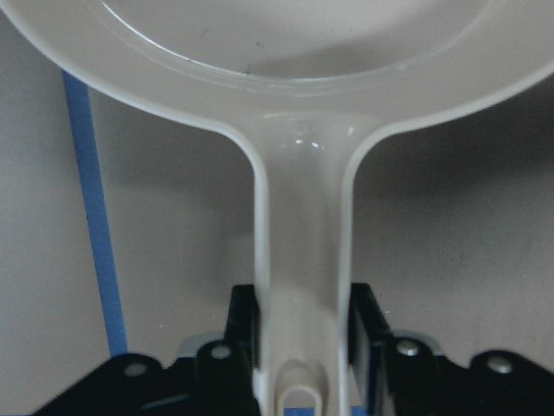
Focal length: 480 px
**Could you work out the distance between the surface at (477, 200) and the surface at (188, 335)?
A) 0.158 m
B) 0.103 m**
A

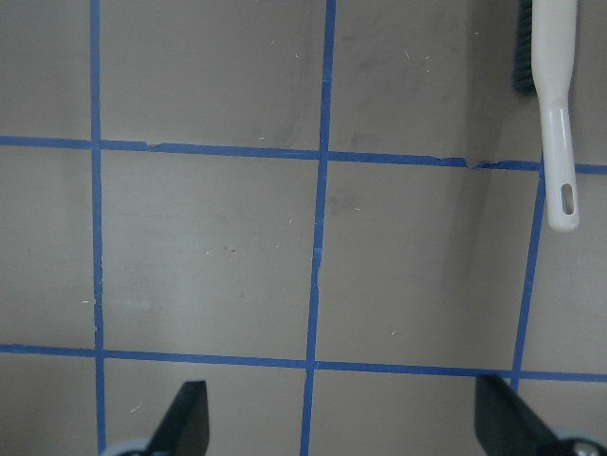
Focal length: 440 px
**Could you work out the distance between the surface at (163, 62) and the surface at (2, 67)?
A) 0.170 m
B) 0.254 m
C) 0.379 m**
A

